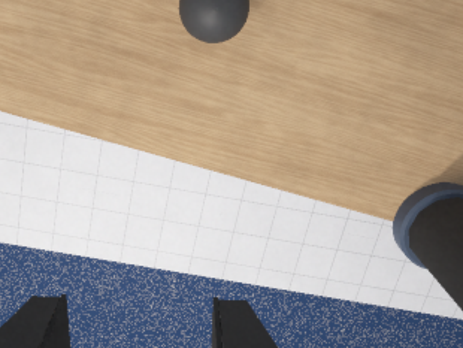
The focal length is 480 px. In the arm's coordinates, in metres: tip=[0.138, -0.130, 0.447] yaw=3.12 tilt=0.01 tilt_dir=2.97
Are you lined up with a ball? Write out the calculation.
Ball: pixel (214, 6)
Spot straight below the gripper: (172, 68)
Offset right in the image ≈ 0.034 m
Offset up in the image ≈ 0.057 m
Image right, in the arm's axes = (cos(yaw), sin(yaw)) = (cos(3.12), sin(3.12)) = (-1.000, 0.022)
Image up, in the arm's axes = (-sin(yaw), cos(yaw)) = (-0.022, -1.000)
Move = offset right · image right + offset up · image up = 0.034 · (-1.000, 0.022) + 0.057 · (-0.022, -1.000) = (-0.035, -0.056) m
Target = tip + move = (0.138, -0.130) + (-0.035, -0.056) = (0.103, -0.186) m
Distance to move = √((-0.035)² + (-0.056)²) = 0.066 m
Lined up (within 0.02 m)? 0.066 ≥ 0.02, so no
